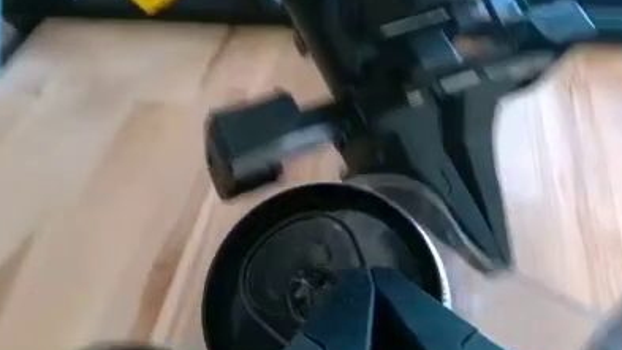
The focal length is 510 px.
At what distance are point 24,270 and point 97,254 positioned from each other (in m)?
0.045

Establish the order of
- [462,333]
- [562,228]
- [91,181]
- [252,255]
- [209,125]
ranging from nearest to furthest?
1. [462,333]
2. [252,255]
3. [209,125]
4. [562,228]
5. [91,181]

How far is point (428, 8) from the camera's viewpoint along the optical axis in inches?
7.37

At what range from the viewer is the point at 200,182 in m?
0.355

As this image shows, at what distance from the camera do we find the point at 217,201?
342 mm

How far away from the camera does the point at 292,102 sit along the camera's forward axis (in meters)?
0.200

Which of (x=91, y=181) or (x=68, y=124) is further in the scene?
(x=68, y=124)

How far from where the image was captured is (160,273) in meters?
0.310

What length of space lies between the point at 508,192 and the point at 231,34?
0.277 meters

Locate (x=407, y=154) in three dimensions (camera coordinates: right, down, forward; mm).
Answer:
(39, -8, 204)

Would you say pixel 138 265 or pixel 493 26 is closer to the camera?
pixel 493 26

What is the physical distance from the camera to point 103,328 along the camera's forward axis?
0.289 metres

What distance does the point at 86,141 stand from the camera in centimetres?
39.0

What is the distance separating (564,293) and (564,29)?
0.146 m

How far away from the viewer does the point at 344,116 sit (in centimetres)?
21.5

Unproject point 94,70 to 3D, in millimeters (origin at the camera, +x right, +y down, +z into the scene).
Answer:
(-184, -89, 446)

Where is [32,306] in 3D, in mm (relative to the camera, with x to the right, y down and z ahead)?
(-164, 77, 301)

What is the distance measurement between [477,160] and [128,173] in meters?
0.252

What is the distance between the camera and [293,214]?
14.2 cm

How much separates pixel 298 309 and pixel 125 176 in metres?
0.263

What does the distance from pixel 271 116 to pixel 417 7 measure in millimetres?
66

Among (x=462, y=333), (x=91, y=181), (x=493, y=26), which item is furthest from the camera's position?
(x=91, y=181)

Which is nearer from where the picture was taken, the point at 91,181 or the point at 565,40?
the point at 565,40
